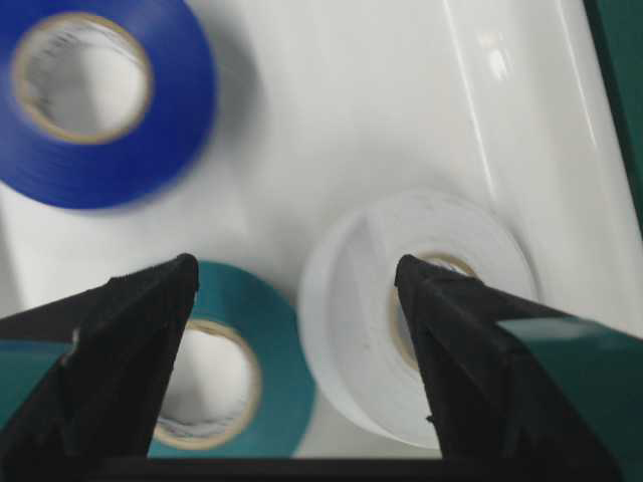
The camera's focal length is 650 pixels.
Tell me if point (15, 90) is nearer to the camera than 5 inches.
no

Tell me if the white tape roll at pixel (357, 316) is nearer to the camera than 5 inches.
no

Tell me if point (509, 86) is nearer to the camera than 6.8 inches.
no

